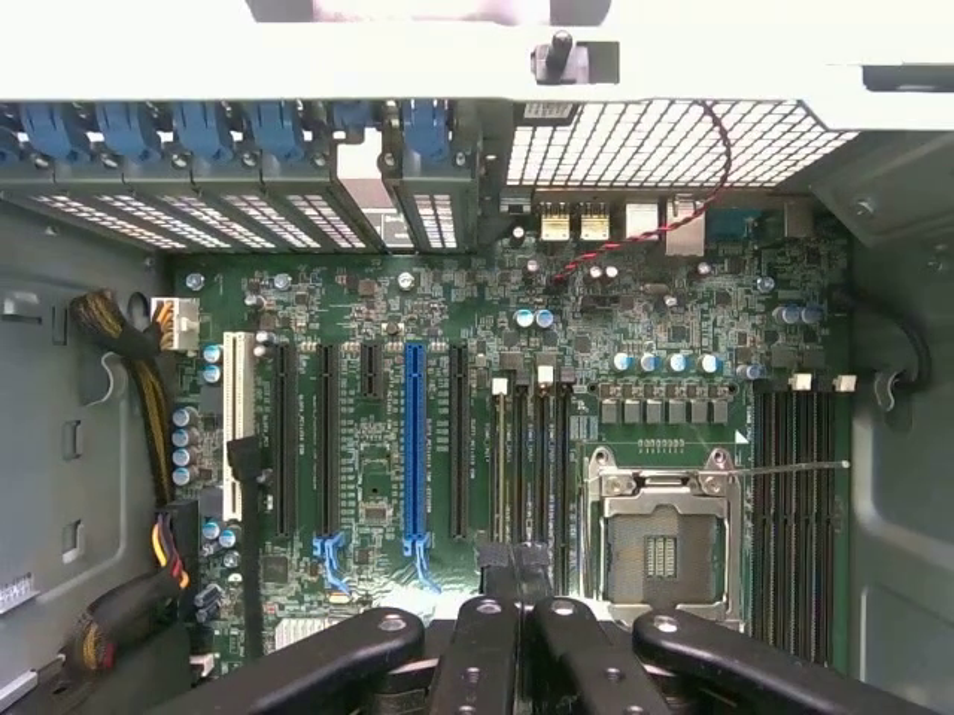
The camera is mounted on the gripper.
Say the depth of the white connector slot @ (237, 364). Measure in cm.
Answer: It's roughly 26.4 centimeters from the lens.
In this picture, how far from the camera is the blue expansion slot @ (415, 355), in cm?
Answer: 27.2 centimeters from the camera.
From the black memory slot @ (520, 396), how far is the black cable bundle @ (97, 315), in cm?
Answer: Around 17.2 centimeters.
